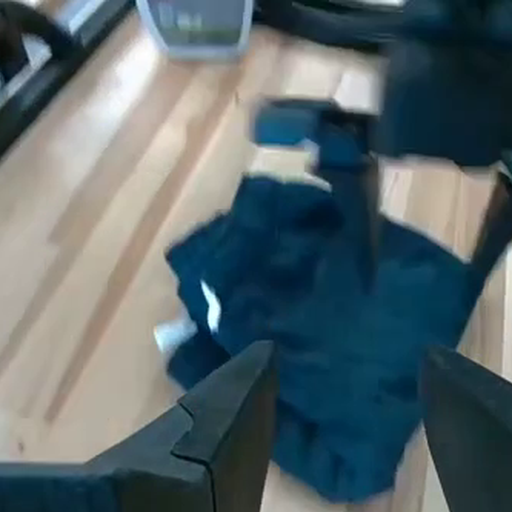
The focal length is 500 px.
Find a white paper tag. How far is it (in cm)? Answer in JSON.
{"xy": [179, 329], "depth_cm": 32.7}
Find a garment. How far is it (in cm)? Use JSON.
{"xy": [265, 259], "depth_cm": 34.3}
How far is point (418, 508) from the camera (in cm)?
29.4
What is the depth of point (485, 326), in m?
0.368
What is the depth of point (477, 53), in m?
0.170
